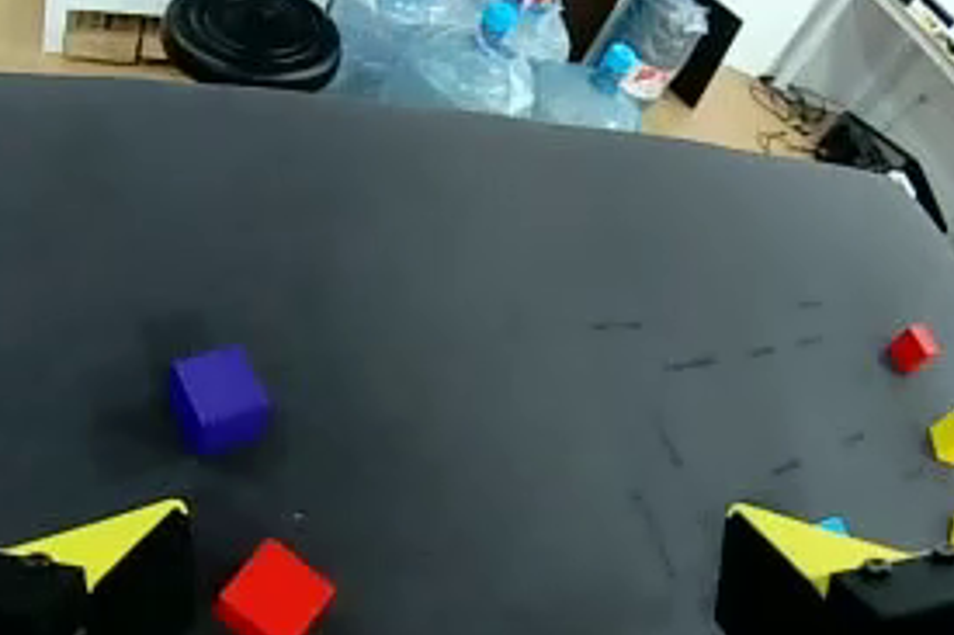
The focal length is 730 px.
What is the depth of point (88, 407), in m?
0.264
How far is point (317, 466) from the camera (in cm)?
29.2
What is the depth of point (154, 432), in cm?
27.1
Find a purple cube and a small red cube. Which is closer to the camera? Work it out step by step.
Purple cube: pixel (223, 404), depth: about 26.3 cm
Small red cube: pixel (268, 605), depth: about 21.9 cm
Comparison: 21.9 < 26.3
Closer: small red cube
